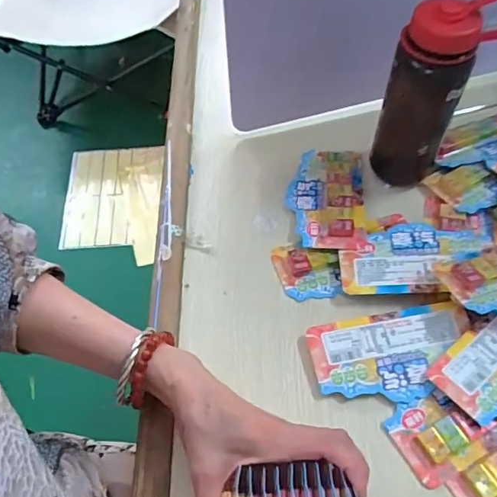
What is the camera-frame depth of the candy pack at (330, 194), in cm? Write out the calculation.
Edges: (325, 151), (325, 249)
Actual size across the line of sight ~ 10.1 cm
Size in the image = 249 - 151 = 98 px
Focal length ~ 480 px
Depth = focal length * actual size / size in the image = 480 * 10.1 / 98 = 49.5 cm
